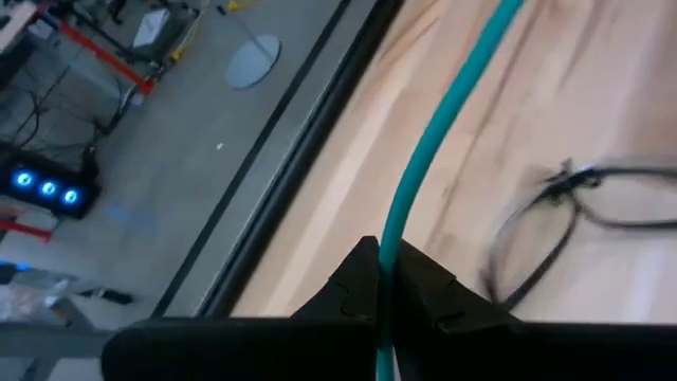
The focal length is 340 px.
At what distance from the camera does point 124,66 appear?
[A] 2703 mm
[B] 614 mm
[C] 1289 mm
[A] 2703 mm
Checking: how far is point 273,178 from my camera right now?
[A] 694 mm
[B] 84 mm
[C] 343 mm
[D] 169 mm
[C] 343 mm
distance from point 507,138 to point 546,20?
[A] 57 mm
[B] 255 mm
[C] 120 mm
[C] 120 mm
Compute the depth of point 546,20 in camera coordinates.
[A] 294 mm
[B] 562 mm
[A] 294 mm
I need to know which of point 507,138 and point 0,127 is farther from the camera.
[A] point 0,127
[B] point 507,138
[A] point 0,127
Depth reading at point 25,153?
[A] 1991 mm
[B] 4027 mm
[A] 1991 mm
